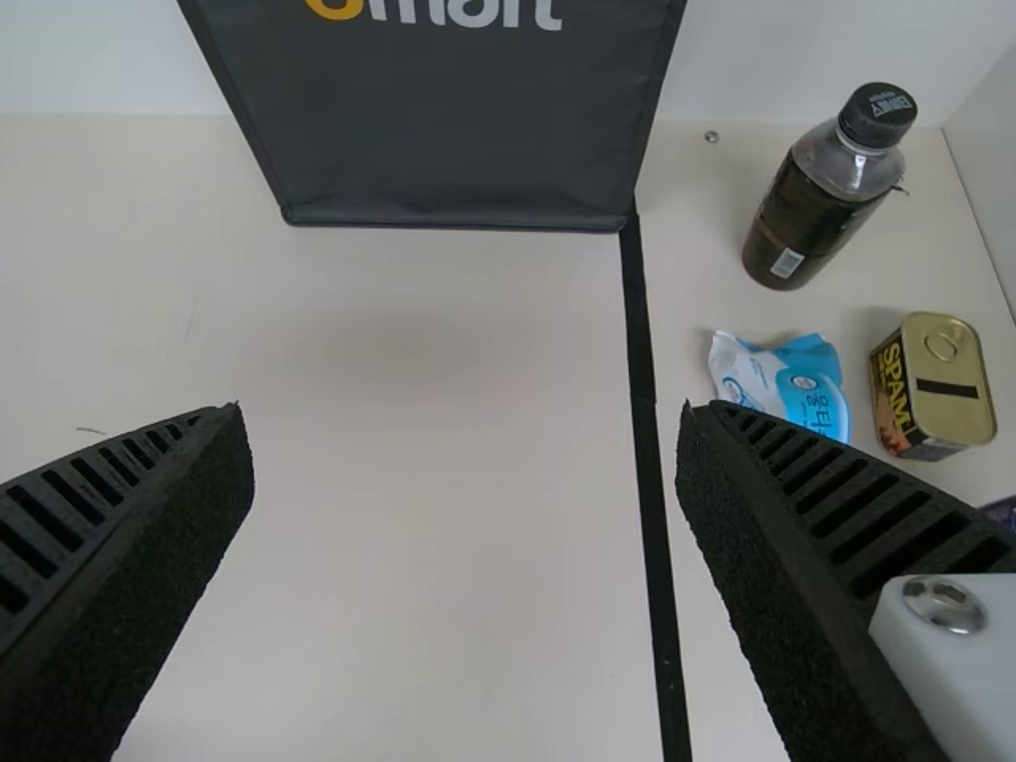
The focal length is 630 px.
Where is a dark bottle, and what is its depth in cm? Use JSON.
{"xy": [818, 200], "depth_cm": 43.5}
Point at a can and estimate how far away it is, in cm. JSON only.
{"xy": [934, 389], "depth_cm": 44.2}
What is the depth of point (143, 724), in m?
0.378
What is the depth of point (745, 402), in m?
0.442
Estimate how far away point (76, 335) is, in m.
0.492
